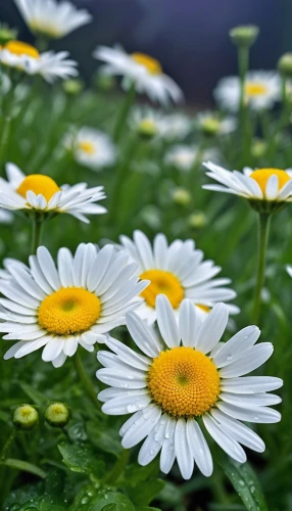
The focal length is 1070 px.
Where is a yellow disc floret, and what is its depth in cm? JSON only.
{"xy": [184, 382], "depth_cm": 27.0}
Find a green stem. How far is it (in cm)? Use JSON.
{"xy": [260, 261], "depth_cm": 32.1}
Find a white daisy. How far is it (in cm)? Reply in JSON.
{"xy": [188, 387], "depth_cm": 26.9}
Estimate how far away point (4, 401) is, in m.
0.33
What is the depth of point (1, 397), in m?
0.33
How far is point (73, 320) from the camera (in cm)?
28.2
